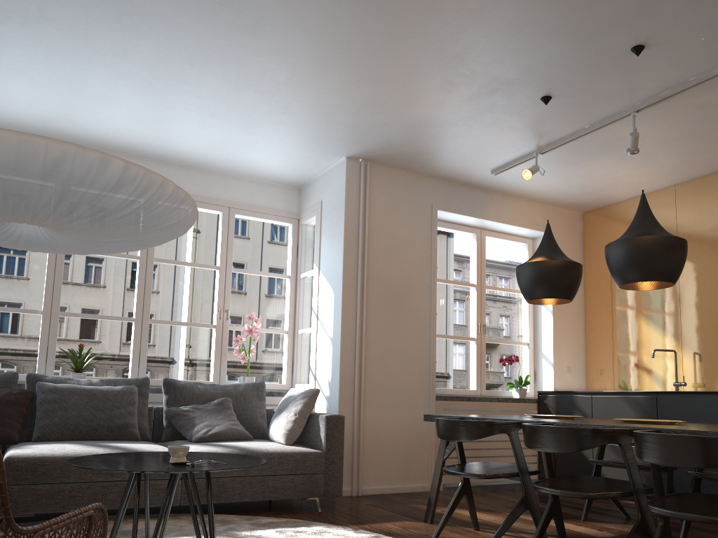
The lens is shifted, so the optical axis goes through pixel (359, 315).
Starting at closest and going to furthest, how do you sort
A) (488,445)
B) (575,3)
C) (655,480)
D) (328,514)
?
(655,480), (575,3), (328,514), (488,445)

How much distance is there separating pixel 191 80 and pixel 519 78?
6.90 ft

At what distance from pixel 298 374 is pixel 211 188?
13.1 metres

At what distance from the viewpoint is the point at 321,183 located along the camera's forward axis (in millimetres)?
5640

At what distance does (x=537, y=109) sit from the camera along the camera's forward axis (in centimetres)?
430

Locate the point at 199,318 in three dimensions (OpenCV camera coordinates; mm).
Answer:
(-14038, 246, 54567)

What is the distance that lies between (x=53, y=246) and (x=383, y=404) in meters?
2.95

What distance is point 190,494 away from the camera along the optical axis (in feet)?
8.58

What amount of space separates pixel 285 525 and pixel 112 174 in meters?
2.28

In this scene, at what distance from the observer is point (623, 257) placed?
3263 millimetres

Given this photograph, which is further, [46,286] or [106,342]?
[106,342]

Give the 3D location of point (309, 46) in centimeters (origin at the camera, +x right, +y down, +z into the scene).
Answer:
(-29, -157, 361)

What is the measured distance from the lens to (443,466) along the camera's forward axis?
3.92 meters

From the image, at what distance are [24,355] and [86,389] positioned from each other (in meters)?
56.5

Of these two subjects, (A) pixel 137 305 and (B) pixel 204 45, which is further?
(A) pixel 137 305

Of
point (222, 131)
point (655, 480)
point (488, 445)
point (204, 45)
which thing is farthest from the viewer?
point (488, 445)

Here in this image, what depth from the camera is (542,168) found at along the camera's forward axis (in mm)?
4974

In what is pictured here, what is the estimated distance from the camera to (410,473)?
5221mm

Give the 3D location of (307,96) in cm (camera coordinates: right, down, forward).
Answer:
(-35, -149, 420)

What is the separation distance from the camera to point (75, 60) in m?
3.83

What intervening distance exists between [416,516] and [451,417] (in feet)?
2.91

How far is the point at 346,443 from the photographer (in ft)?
16.3
